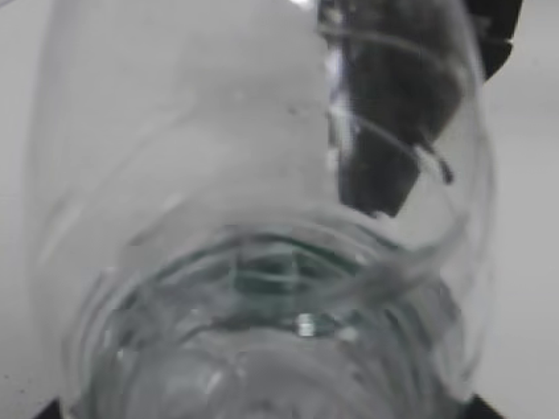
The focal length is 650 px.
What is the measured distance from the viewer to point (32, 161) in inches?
13.38

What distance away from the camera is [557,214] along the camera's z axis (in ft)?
0.929

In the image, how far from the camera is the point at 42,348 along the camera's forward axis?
232 mm

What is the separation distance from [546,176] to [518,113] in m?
0.063

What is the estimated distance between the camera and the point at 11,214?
0.301m

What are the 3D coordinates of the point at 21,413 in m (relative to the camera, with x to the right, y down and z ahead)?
(-0.084, 0.066, 0.209)

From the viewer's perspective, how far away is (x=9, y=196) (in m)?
0.314

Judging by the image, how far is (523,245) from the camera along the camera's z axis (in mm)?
268

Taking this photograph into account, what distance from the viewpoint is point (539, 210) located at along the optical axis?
0.285m

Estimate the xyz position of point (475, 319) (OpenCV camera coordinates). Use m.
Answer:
(0.071, 0.040, 0.239)

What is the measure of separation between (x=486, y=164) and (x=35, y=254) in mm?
213

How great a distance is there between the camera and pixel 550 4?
19.13 inches

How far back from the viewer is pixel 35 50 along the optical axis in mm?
467

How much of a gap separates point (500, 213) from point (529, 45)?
189mm

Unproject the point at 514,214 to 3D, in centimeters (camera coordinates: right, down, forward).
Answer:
(10.0, 0.2, 28.5)
